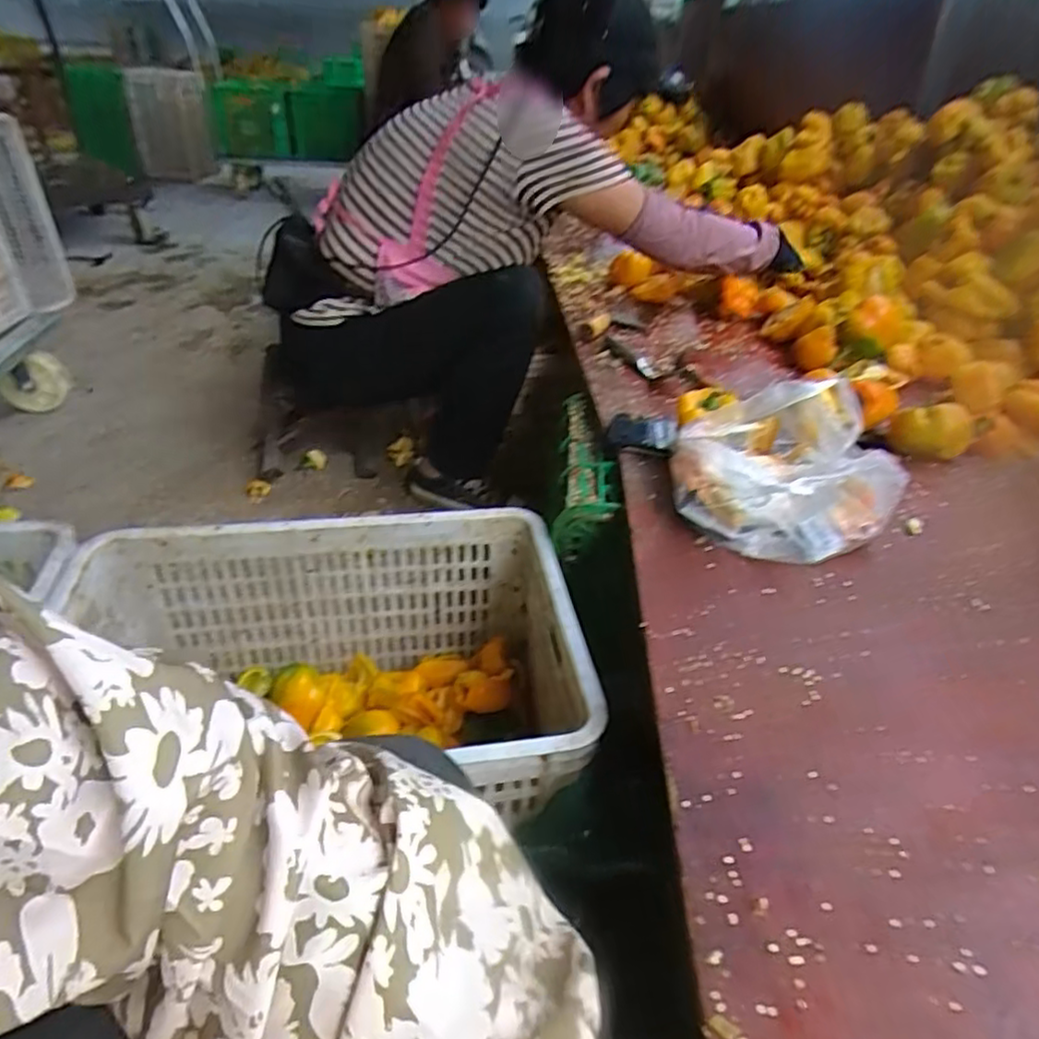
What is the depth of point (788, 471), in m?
0.667
